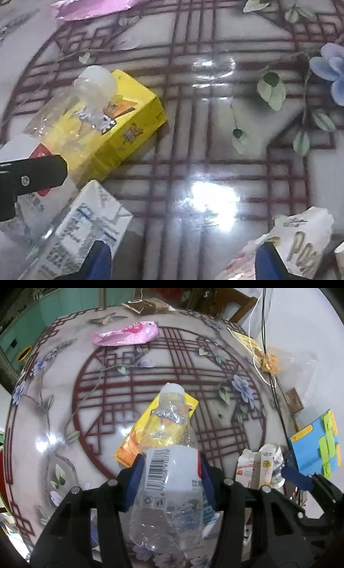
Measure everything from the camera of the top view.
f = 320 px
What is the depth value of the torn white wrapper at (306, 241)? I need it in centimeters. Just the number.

14.0

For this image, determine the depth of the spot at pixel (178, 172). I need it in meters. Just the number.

0.252

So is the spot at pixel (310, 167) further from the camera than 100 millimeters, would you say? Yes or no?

Yes

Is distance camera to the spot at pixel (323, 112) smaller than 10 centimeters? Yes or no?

No

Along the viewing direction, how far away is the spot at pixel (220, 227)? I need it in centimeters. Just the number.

22.1

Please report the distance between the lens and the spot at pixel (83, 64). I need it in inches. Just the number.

13.9

